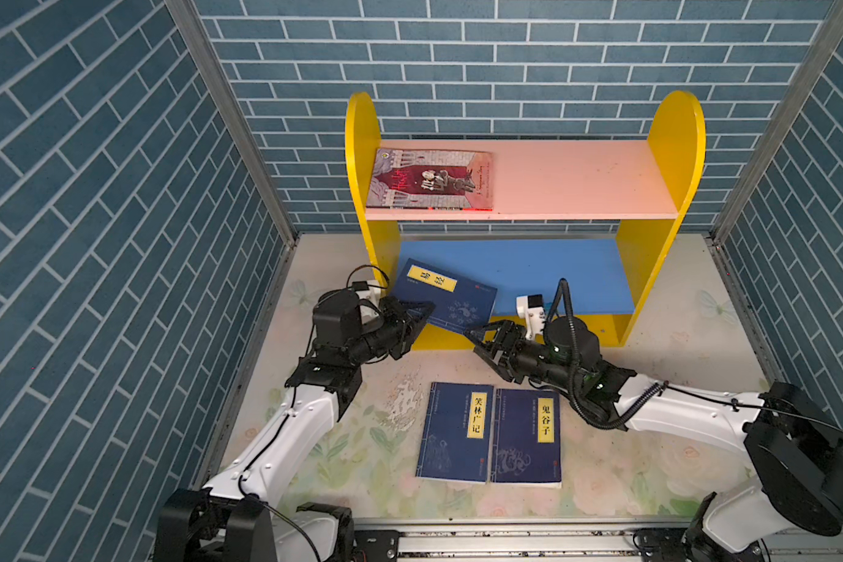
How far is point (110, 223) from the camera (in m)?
0.679
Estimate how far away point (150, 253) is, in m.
0.760
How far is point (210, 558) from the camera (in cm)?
43.3
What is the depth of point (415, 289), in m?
0.929
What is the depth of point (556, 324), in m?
0.652
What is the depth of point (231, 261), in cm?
101.3
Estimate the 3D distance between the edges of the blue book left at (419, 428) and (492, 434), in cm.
14.3
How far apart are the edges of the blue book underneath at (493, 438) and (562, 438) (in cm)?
13.4
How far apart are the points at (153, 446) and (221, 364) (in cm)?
23.1
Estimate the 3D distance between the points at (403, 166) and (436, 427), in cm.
49.8
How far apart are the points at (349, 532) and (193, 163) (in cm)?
73.0
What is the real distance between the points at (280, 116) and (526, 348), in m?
0.774
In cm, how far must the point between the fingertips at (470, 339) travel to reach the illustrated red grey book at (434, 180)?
27.8
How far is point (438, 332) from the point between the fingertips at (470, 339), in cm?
5.9
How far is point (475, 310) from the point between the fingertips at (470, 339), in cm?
7.3
